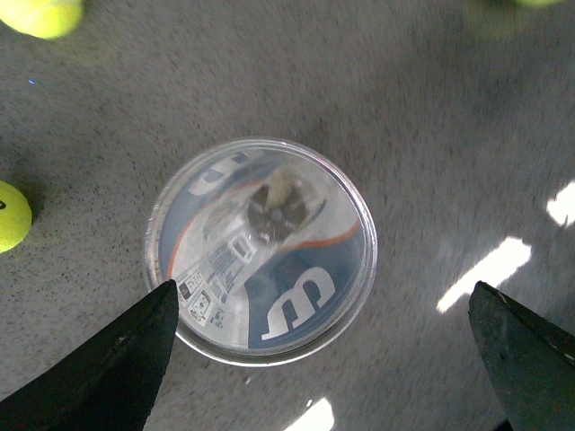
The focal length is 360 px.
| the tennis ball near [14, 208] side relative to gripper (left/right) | Left. |
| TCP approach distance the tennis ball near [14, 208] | 18.4 cm. |
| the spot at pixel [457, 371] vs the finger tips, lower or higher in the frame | Lower. |
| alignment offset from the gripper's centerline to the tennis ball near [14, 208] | 23.5 cm to the left; 6.9 cm down. |
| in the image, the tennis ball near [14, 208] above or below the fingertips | Above. |
